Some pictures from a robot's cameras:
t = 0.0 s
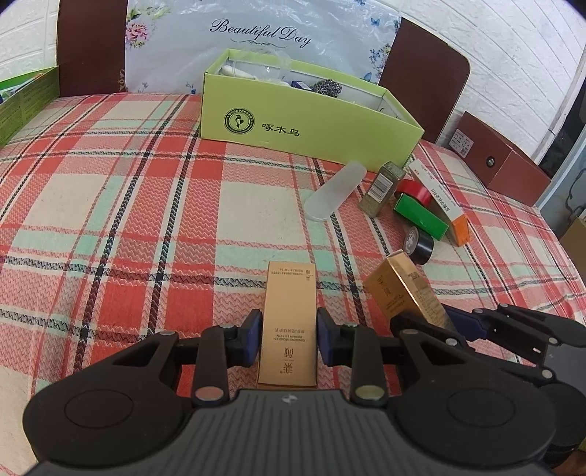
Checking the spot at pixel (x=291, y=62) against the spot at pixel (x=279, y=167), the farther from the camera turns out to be the spot at pixel (x=291, y=62).
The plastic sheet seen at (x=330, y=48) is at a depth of 38.4 cm.
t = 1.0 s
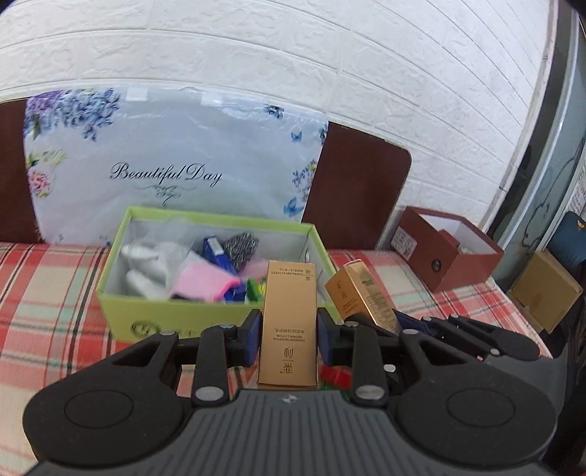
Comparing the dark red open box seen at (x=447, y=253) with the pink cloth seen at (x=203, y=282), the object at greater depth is the dark red open box.
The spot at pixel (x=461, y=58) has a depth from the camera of 38.9 cm.
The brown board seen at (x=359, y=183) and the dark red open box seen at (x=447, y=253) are 22.4 cm apart.
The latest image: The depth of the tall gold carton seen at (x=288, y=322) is 13.7 cm.
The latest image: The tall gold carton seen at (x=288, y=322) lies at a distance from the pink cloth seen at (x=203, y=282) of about 18.5 cm.
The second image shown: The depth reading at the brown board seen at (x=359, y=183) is 48.7 cm.
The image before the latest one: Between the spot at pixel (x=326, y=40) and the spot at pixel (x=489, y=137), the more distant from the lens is the spot at pixel (x=489, y=137).
